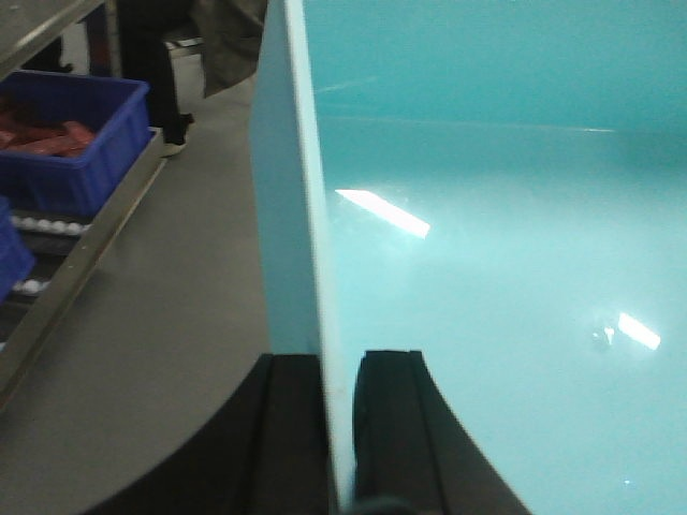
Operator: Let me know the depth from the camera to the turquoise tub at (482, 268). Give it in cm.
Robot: The depth is 22.7 centimeters.
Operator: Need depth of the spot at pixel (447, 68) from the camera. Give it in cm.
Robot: The spot at pixel (447, 68) sits about 23.6 centimeters away.
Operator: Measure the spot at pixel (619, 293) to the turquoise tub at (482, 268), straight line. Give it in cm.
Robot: Roughly 7.2 centimeters.
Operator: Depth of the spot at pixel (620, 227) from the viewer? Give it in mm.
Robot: Close to 259 millimeters.
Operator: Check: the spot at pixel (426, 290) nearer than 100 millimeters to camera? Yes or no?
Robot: No
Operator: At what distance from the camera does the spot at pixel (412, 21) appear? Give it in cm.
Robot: Looks like 24.1 centimeters.
